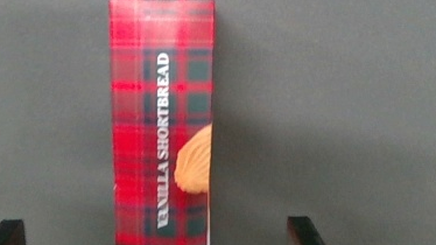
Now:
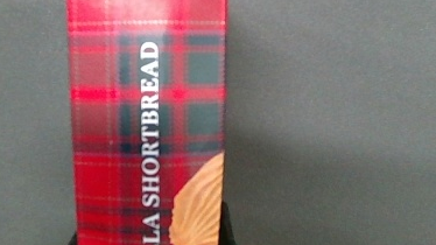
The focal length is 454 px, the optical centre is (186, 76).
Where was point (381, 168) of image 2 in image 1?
[342, 140]
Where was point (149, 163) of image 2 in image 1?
[162, 131]
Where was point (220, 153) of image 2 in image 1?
[209, 125]
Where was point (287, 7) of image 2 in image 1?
[268, 14]
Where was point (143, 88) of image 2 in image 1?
[159, 83]
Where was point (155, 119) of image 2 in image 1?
[166, 103]
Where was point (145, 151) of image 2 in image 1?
[159, 123]
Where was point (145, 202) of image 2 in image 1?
[159, 156]
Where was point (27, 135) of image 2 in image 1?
[66, 114]
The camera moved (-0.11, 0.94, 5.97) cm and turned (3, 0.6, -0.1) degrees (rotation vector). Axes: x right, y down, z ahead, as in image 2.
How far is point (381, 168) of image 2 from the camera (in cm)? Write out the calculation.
Match in image 1: (342, 140)
Lens distortion: small
With the camera's turn undone = (342, 140) rotated by (-3, -0.6, 0.1) degrees = (338, 164)
Disparity in x = 338 - 381 = -43 px
Pixels from centre = 338 - 186 = 152 px
Depth = (focal length * move right - pixels from centre * move ahead) / disparity = (454 * (-0.11) - 152 * 5.97) / (-43) = (-49.94 - 907.44) / (-43) = -957.38 / (-43) = 22.3 cm
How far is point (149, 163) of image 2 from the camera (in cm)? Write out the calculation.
Match in image 1: (162, 131)
Lens distortion: small
With the camera's turn undone = (162, 131) rotated by (-3, -0.6, 0.1) degrees = (157, 155)
Disparity in x = 157 - 149 = 8 px, too small to triangulate
Estimated depth ≈ 11.0 cm
